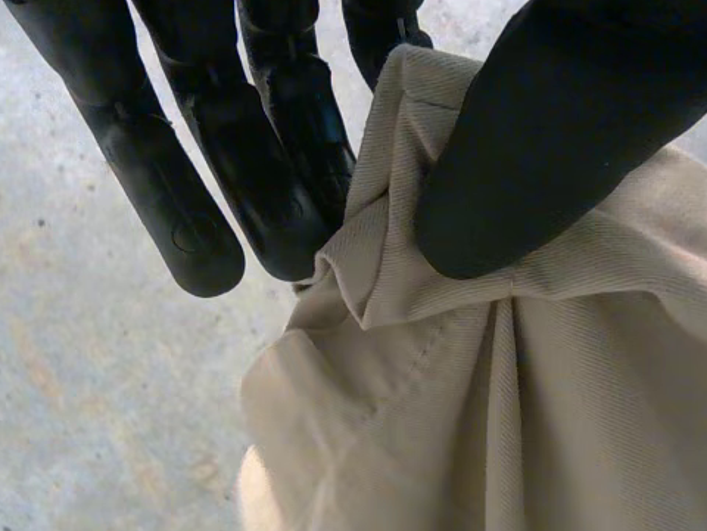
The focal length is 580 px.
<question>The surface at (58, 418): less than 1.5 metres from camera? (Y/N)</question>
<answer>Y</answer>
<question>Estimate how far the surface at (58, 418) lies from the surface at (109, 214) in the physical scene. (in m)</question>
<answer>Somewhere around 0.228 metres.</answer>
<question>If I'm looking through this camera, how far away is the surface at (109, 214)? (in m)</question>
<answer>About 0.662 metres.</answer>
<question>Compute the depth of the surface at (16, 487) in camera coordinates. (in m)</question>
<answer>0.582 metres, roughly.</answer>
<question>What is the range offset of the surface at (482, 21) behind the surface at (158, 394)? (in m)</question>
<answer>My estimate is 0.147 metres.</answer>
